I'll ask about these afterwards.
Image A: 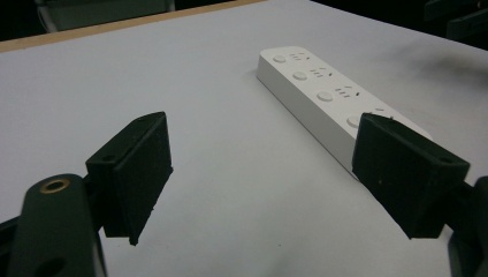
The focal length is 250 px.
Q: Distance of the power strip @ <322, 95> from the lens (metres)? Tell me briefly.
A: Estimated at 0.238 meters.
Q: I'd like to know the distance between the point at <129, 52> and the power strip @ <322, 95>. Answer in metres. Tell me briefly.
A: Roughly 0.280 meters.
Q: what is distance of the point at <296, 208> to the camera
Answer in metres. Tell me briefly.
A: Maybe 0.181 meters.
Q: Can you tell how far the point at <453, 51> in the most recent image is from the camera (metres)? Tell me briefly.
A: 0.439 meters from the camera.
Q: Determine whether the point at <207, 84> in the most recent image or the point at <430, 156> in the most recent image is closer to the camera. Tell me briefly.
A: The point at <430, 156> in the most recent image.
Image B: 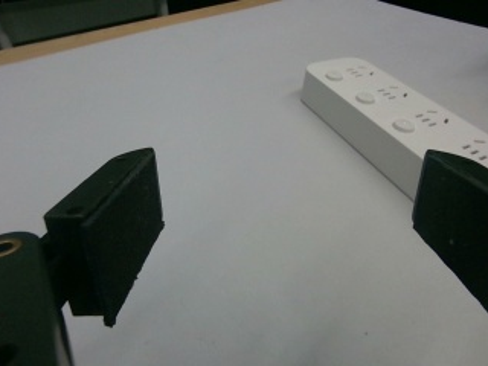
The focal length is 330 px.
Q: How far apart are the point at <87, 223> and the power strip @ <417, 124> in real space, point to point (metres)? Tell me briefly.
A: 0.229 meters
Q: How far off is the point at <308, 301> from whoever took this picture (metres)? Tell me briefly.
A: It's roughly 0.162 meters from the lens.
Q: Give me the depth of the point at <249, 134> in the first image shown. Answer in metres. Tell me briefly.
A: It's roughly 0.239 meters from the lens.
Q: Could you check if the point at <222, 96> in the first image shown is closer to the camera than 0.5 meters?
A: yes
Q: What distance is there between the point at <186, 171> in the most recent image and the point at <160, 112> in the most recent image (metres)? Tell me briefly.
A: Close to 0.088 meters.
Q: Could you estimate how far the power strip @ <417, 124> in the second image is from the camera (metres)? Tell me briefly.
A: I'd say 0.229 meters.
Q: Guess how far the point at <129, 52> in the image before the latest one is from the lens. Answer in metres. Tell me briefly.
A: I'd say 0.358 meters.
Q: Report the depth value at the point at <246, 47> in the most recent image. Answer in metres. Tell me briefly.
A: 0.412 meters or so.
